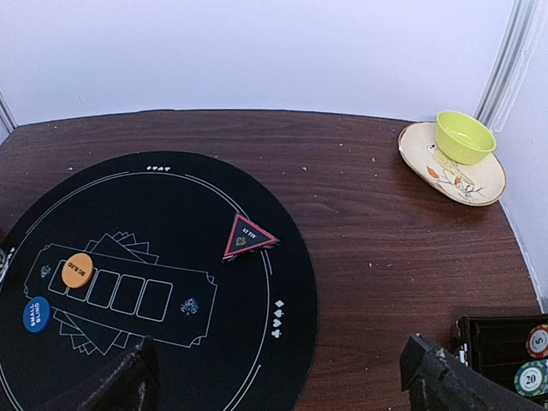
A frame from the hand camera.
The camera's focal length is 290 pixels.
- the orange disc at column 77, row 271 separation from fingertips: 33 centimeters
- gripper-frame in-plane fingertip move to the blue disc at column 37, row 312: left: 30 centimeters, then down: 14 centimeters
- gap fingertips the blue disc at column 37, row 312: 35 centimeters
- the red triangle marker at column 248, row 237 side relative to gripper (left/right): left
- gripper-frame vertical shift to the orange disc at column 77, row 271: down: 11 centimeters
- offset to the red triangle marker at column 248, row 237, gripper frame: left: 4 centimeters, then down: 8 centimeters, then forward: 23 centimeters
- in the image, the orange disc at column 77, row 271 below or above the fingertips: above
